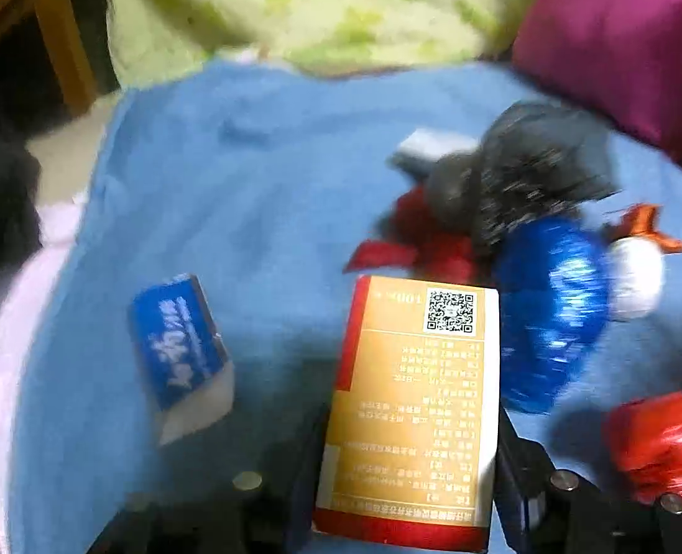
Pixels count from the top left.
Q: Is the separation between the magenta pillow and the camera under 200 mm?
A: no
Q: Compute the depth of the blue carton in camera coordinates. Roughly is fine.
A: approx. 217 mm
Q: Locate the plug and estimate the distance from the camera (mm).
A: plug not visible
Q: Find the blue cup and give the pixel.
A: no blue cup in this image
